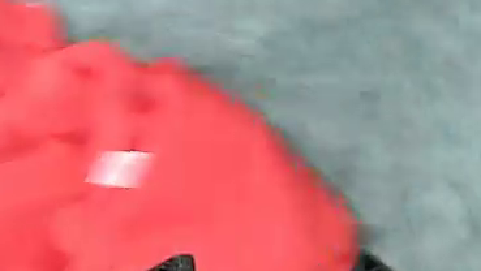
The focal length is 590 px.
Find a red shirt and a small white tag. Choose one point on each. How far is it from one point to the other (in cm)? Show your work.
Red shirt: pixel (51, 210), depth ≈ 26.3 cm
Small white tag: pixel (120, 170), depth ≈ 26.4 cm
Gap across the image ≈ 3.5 cm
Depth gap = 26.4 − 26.3 = 0.1 cm
Total distance = √(gap across the image² + depth gap²) = √(3.5² + 0.1²) = 3.5 cm
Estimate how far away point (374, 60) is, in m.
0.273
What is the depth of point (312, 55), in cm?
27.0
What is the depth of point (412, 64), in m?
0.276
